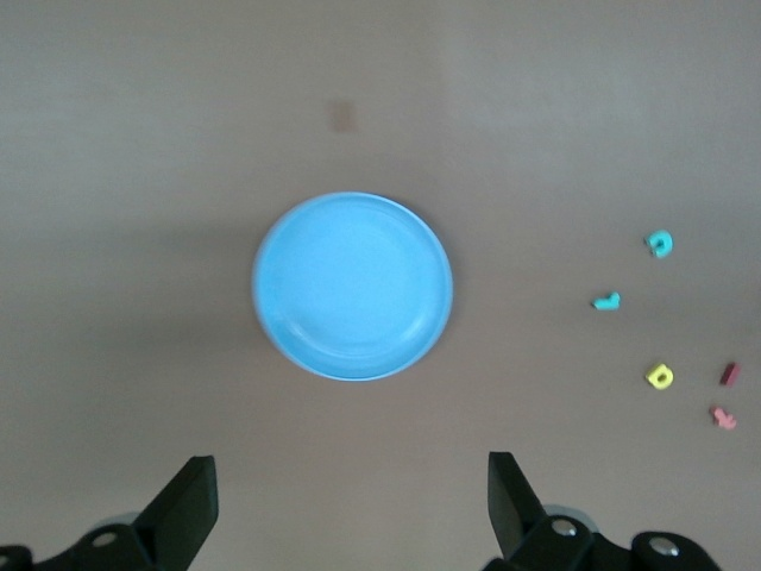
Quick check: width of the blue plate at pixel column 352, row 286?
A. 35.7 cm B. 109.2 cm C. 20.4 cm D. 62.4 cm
C
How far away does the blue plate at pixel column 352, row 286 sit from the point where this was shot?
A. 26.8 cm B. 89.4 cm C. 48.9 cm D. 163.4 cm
C
